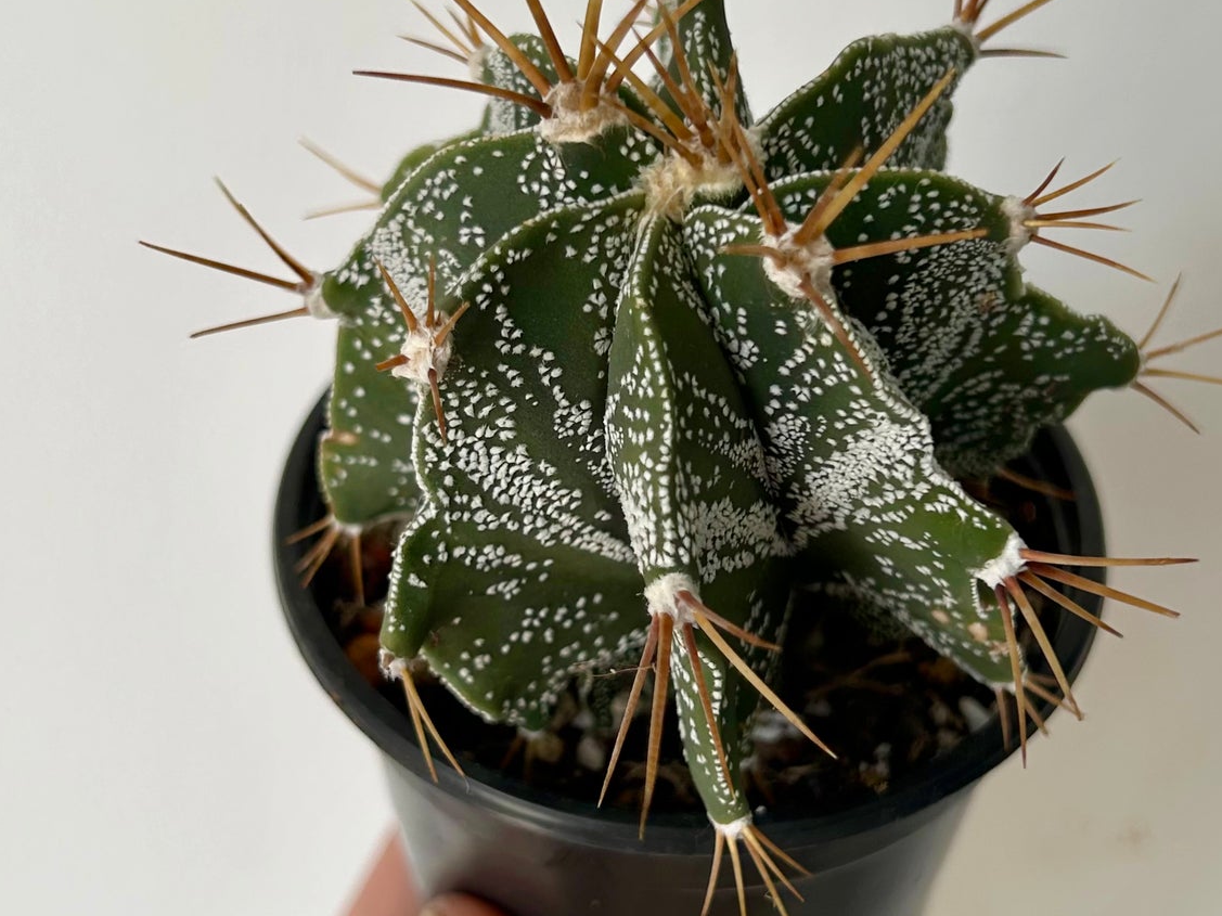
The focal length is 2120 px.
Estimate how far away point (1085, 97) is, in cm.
33.1
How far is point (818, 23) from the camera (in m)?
0.333
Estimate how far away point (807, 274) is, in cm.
22.8
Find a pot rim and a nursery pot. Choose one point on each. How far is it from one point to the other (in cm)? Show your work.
Pot rim: pixel (659, 828), depth ≈ 26.5 cm
Nursery pot: pixel (663, 877), depth ≈ 27.4 cm
Offset across the image ≈ 0.7 cm
Depth offset = 27.4 - 26.5 = 0.9 cm
Straight-line distance = √(offset across the image² + depth offset²) = √(0.7² + 0.9²) = 1.1 cm
